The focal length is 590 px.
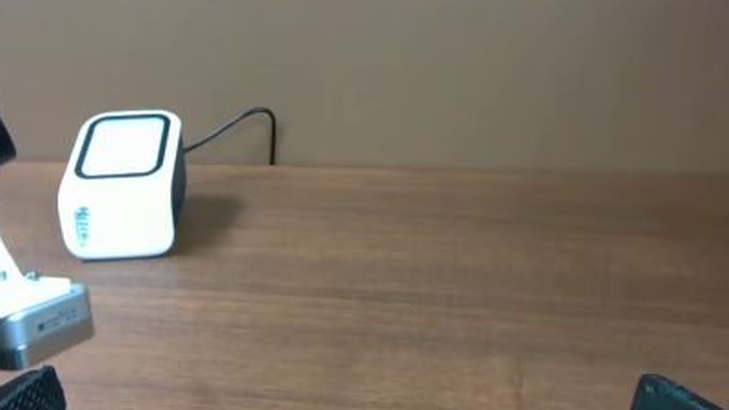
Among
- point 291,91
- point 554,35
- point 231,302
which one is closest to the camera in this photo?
point 231,302

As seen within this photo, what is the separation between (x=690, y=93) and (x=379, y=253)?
0.358 metres

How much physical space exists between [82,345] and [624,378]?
34.5 centimetres

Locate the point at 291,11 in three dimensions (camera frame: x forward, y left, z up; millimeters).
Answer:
(569, 72, 190)

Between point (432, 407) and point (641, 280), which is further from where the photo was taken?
point (641, 280)

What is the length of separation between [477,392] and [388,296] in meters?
0.105

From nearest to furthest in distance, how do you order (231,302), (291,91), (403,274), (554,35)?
(231,302) → (403,274) → (554,35) → (291,91)

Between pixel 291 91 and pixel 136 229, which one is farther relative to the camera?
pixel 291 91

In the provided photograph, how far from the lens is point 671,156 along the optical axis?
61.8 centimetres

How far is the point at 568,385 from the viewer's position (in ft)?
1.163

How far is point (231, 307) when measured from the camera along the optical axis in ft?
1.386

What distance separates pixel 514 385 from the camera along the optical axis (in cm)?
35.4

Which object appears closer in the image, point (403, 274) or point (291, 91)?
point (403, 274)

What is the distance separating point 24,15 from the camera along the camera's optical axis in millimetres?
586

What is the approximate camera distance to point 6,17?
58.8 cm

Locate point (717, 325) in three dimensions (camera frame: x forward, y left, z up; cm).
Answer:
(40.3, -23.6, -8.1)

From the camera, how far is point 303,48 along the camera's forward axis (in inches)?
23.04

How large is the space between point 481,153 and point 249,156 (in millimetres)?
252

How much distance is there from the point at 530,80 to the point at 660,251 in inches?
8.10

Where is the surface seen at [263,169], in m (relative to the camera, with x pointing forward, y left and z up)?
(0.631, 0.109, 0.038)

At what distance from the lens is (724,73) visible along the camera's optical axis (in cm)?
57.3

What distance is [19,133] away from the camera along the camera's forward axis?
65.2 centimetres

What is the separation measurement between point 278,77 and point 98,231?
241 millimetres
